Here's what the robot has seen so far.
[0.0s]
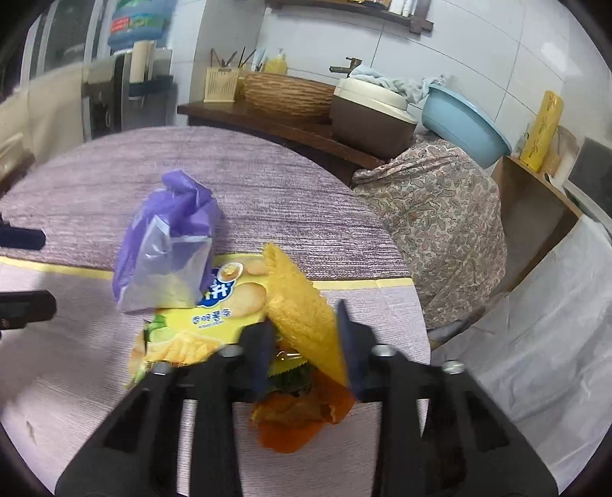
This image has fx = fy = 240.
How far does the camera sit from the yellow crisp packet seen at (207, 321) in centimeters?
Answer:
I'd say 13.8 centimetres.
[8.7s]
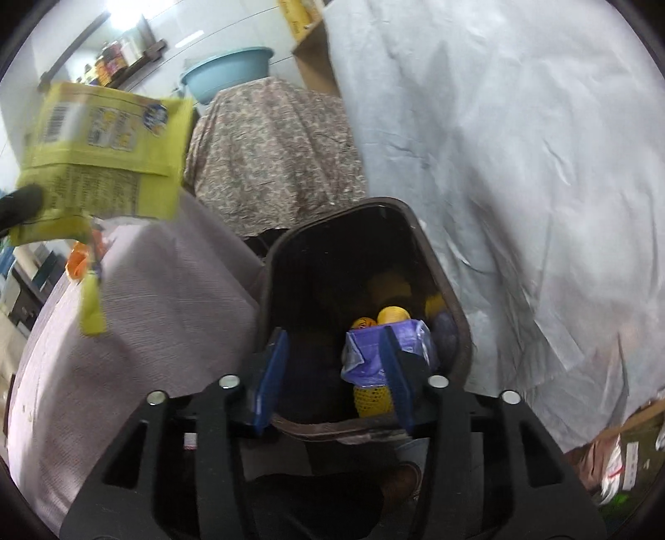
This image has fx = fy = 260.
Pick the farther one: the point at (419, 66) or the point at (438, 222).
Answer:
The point at (438, 222) is the more distant one.
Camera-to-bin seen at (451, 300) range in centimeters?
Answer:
21.6 centimetres or so.
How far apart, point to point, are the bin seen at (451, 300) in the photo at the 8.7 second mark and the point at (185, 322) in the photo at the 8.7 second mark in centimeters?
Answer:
roughly 24.4 centimetres
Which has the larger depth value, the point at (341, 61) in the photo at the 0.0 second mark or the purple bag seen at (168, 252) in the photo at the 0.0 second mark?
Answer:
The point at (341, 61) in the photo at the 0.0 second mark, by depth.
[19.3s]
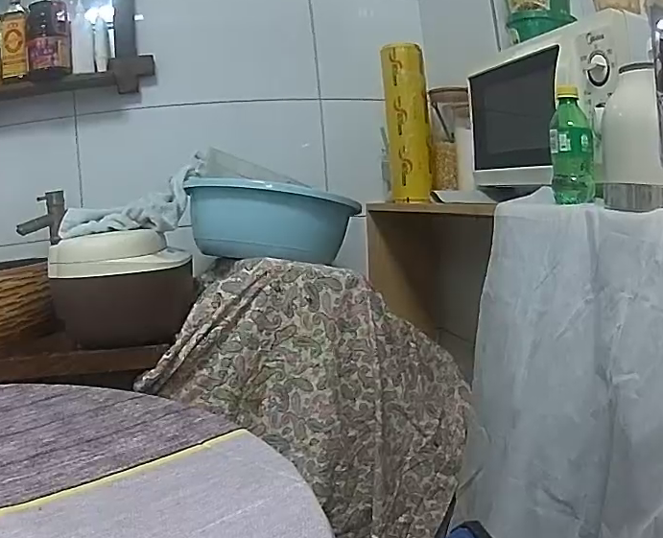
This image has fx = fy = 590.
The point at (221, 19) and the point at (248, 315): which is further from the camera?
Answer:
The more distant is the point at (221, 19).
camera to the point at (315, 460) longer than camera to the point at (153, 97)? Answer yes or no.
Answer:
no
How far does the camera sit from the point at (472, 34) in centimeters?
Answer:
123.6 centimetres from the camera.
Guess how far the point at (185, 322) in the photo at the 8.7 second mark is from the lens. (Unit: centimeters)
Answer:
Roughly 20.3 centimetres.
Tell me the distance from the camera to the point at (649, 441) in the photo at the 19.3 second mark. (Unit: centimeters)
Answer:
I'd say 49.2 centimetres.
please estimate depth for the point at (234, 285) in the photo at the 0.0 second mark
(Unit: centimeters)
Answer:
16.1 centimetres, roughly.
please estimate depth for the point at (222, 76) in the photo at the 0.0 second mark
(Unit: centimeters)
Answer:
I'd say 70.9 centimetres.
